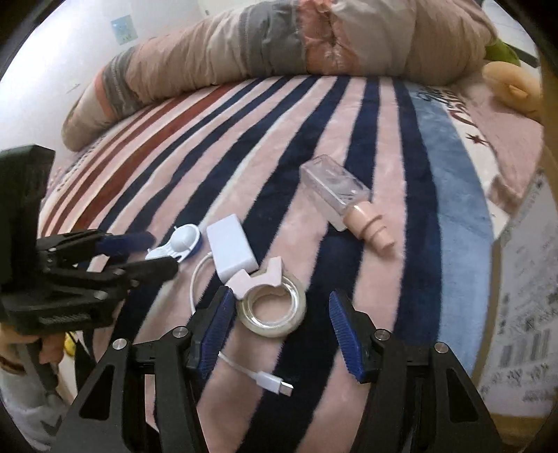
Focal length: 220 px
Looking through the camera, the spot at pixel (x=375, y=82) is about 34.9 cm away.
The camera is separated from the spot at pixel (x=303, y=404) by 9.4 cm.
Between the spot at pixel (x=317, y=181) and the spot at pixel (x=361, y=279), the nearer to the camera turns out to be the spot at pixel (x=361, y=279).
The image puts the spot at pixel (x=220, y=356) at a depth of 11.5 cm.
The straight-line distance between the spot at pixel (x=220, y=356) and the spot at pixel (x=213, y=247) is 7.9 cm.
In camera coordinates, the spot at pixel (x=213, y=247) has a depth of 15.5 cm.
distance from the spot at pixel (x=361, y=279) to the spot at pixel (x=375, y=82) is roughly 46.3 cm
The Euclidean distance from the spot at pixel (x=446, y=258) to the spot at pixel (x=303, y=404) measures 14.1 cm.
